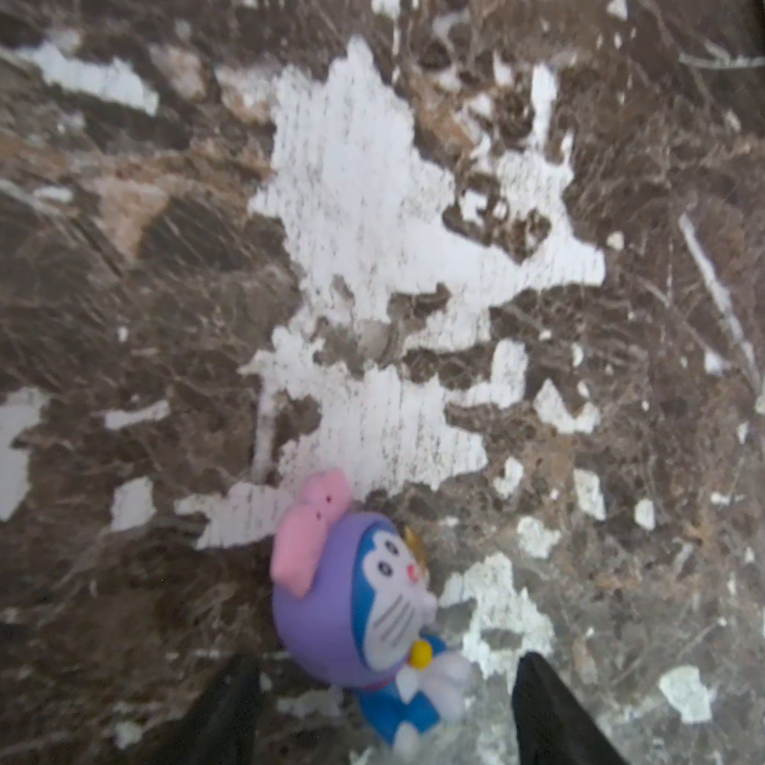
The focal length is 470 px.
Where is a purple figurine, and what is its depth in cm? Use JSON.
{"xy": [353, 603], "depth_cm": 7.7}
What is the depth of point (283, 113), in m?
0.10
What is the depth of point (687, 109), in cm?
14.1
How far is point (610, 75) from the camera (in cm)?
13.2
